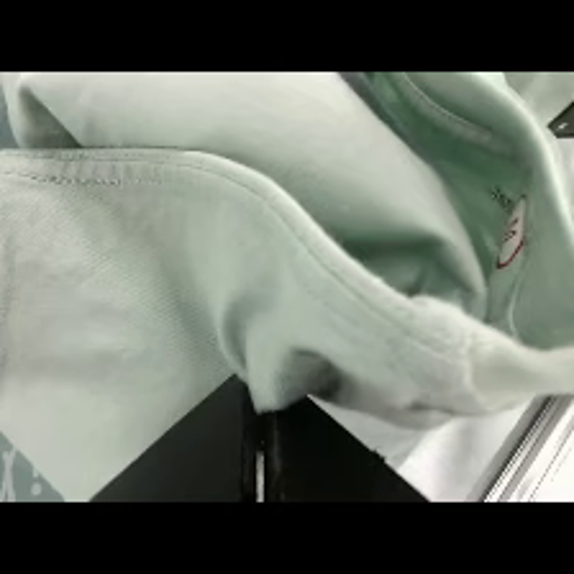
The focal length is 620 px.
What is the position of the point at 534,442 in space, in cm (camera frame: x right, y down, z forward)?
(16.0, 8.7, 37.0)

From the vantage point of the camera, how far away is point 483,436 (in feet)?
1.133

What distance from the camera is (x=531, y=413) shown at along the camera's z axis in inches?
14.65

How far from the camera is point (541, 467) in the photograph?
0.372m

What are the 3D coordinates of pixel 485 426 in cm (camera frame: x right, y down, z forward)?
(12.3, 7.3, 34.7)

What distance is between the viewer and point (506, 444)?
356 mm

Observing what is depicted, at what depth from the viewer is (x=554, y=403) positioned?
0.386m

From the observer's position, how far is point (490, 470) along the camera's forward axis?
346 mm

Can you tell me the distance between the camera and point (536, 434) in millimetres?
373

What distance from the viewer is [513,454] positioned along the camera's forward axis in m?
0.358

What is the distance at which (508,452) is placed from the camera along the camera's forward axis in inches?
14.04
